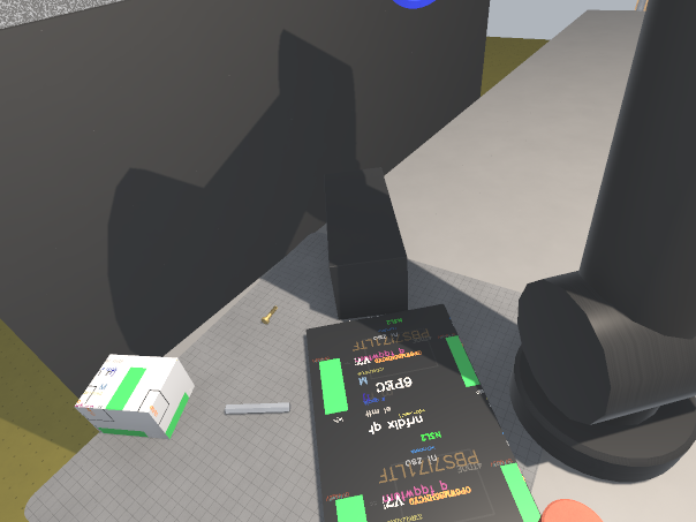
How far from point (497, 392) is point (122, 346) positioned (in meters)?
0.734

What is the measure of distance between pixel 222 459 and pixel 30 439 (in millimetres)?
1365

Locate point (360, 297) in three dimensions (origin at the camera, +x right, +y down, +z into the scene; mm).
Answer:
(13, 40, 448)

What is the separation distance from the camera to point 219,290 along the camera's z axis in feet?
3.215

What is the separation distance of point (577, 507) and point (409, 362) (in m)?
0.187

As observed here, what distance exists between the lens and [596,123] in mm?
780

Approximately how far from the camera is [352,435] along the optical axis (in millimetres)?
351

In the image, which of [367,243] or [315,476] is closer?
[315,476]

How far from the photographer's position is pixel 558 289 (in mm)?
278

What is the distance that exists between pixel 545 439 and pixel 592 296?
135mm

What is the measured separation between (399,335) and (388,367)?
4.0 cm

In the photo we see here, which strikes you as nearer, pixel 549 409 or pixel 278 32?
pixel 549 409

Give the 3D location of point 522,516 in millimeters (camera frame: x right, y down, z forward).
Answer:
(124, 182, 292)

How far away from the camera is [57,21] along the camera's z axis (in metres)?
0.576

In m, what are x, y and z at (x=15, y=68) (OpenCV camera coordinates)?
(-0.444, -0.256, 0.557)

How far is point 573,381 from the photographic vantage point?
0.929ft

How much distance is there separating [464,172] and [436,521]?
21.20 inches

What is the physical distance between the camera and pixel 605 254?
9.88 inches

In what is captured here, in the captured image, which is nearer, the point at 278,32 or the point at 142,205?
the point at 142,205

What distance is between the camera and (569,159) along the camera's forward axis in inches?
27.19

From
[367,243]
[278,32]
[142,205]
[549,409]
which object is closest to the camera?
[549,409]

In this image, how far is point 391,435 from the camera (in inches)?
13.67

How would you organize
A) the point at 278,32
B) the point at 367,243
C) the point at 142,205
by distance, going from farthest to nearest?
1. the point at 278,32
2. the point at 142,205
3. the point at 367,243
